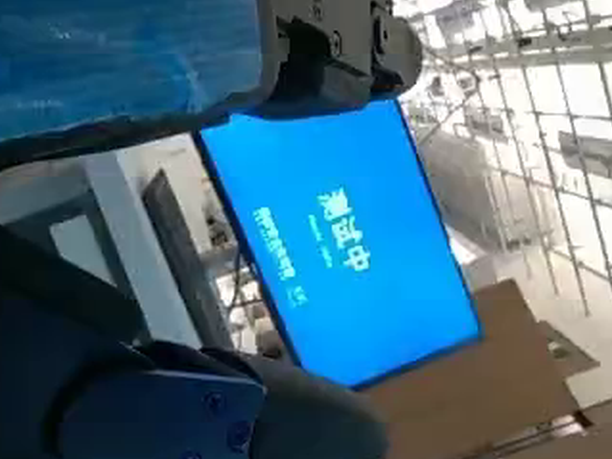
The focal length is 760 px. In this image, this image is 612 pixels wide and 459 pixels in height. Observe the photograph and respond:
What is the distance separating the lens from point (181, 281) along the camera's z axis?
3.988 feet

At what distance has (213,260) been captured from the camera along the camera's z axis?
137.2cm

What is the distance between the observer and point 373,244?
4.390 feet

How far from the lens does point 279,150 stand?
1283 millimetres

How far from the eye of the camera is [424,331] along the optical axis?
1.377 m

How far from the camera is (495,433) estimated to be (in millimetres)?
3732

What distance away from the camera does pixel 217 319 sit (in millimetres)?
1305

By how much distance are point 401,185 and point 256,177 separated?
0.256 metres

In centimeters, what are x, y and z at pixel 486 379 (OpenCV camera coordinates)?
(92.3, 77.0, 389.3)

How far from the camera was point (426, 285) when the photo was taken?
53.70 inches

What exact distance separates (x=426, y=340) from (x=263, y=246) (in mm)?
348

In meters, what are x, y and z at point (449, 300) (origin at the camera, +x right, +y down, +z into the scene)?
(0.259, 0.129, 1.374)

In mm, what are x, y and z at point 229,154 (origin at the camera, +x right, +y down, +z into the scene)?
(-131, -126, 1273)

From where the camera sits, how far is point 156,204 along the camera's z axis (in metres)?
1.171
